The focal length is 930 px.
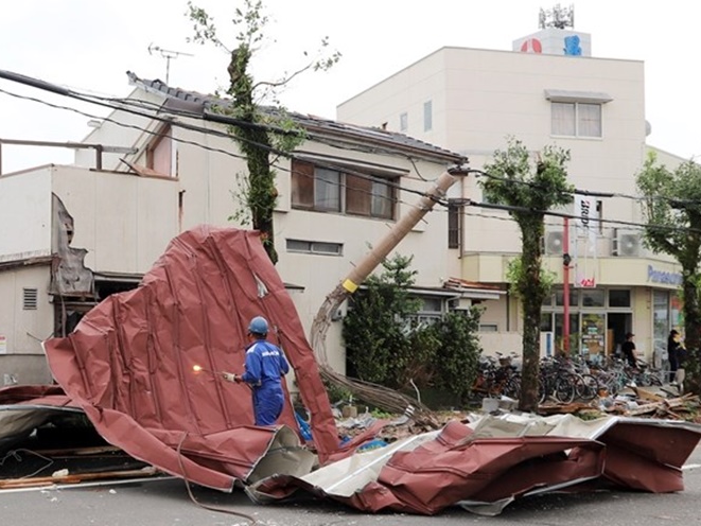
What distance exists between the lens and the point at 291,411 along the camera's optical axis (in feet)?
38.1

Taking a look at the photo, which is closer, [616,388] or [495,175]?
[495,175]

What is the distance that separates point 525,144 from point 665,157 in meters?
7.28

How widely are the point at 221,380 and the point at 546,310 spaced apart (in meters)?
24.3

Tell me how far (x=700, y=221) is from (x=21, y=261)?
15.0m

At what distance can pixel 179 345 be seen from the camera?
1146cm

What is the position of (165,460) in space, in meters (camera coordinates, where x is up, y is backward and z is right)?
(-1.96, -9.25, -1.83)

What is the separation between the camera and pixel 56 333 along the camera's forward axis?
17.0 metres

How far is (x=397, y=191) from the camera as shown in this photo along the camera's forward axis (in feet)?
75.8

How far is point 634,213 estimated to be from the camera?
36508mm

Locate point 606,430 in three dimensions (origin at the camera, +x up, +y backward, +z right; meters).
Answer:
(-1.62, -9.07, 2.48)

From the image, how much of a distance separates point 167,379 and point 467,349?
12.4 metres

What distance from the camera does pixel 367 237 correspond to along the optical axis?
22.1 meters

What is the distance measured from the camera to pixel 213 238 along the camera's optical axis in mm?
12083

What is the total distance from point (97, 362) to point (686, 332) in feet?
52.2

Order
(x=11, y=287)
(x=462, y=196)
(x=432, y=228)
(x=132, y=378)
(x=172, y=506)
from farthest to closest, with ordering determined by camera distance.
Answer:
(x=462, y=196) > (x=432, y=228) > (x=11, y=287) > (x=132, y=378) > (x=172, y=506)

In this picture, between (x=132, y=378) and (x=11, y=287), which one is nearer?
(x=132, y=378)

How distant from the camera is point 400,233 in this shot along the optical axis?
64.4 feet

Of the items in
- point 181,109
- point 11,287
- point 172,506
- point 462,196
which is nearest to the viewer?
point 172,506

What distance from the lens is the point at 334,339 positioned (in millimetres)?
20842

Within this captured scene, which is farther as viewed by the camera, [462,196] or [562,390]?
[462,196]

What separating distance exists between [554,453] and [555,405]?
12042 mm

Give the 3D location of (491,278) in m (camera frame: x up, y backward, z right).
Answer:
(-0.53, -32.06, 4.84)
